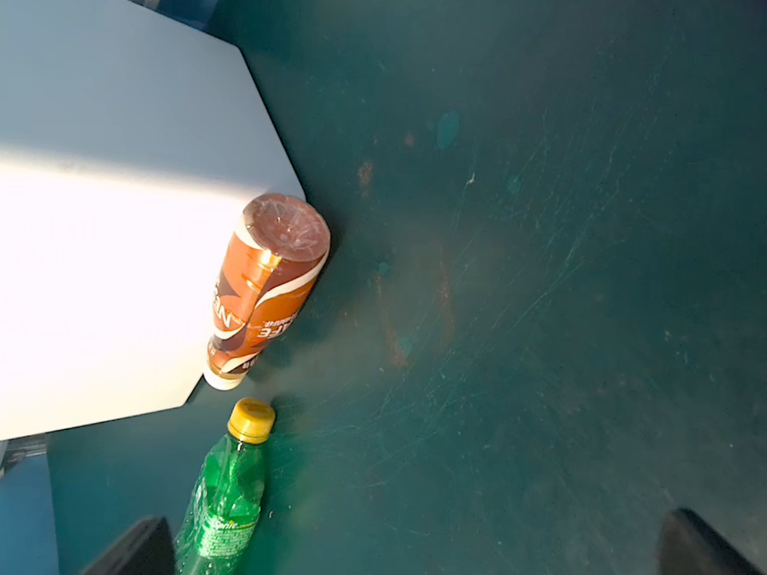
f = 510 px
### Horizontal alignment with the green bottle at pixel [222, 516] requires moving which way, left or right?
left

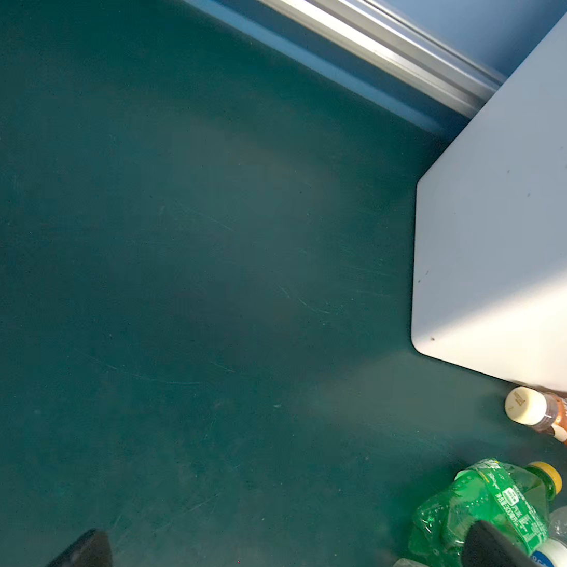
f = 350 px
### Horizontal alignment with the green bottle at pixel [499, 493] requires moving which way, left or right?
right

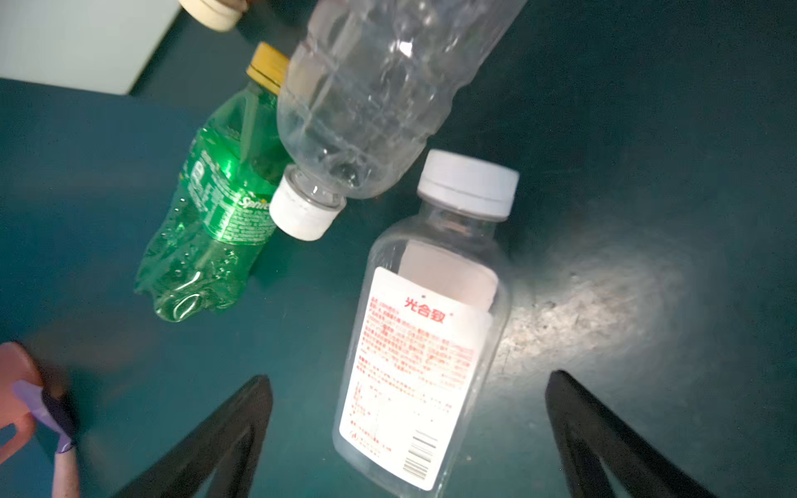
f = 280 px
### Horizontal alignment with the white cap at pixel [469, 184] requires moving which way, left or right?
right

